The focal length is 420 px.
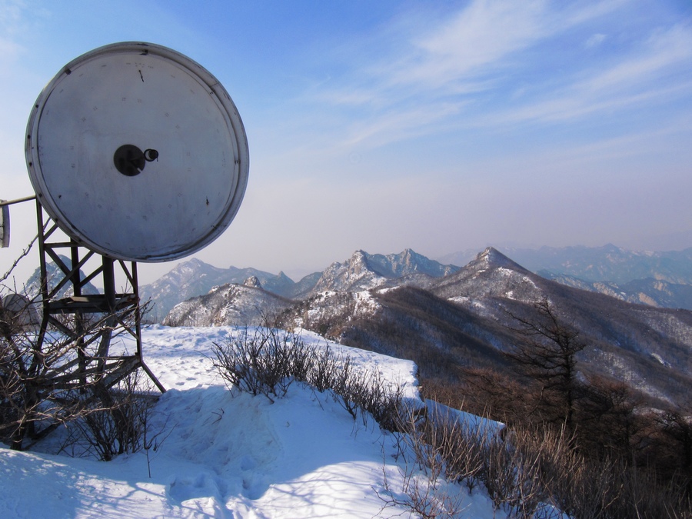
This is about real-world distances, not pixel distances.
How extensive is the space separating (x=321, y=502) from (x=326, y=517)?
0.19 metres

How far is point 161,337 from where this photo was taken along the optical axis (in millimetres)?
11734

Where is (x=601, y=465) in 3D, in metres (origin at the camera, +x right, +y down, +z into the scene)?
(3.23, 2.60, 5.28)

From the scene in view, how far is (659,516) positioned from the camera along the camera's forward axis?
13.3 feet

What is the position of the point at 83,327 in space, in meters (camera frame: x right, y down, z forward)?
(-2.67, 0.69, 4.25)

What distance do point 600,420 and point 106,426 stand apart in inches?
854

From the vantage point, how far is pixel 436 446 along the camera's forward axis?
381 centimetres

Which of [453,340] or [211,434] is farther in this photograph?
[453,340]

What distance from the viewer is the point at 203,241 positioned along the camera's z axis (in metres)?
4.94

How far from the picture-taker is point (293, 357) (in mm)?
6113

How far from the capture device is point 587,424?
19203 millimetres

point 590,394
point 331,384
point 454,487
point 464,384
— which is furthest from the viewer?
point 464,384

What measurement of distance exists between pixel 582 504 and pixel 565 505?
0.55ft

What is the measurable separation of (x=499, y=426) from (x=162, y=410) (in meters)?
4.90

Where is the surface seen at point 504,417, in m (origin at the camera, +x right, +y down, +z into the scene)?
(2.76, 2.74, 7.26)

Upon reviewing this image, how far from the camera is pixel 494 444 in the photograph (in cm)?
392

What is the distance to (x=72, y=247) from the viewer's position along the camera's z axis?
5.34 meters

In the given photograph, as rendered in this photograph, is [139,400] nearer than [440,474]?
No

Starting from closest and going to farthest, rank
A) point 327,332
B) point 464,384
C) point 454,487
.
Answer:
point 454,487 < point 464,384 < point 327,332

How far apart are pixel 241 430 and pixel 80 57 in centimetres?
421

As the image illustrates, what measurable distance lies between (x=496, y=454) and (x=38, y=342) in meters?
4.51

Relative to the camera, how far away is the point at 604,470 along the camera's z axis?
3963 millimetres

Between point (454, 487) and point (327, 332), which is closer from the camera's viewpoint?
point (454, 487)
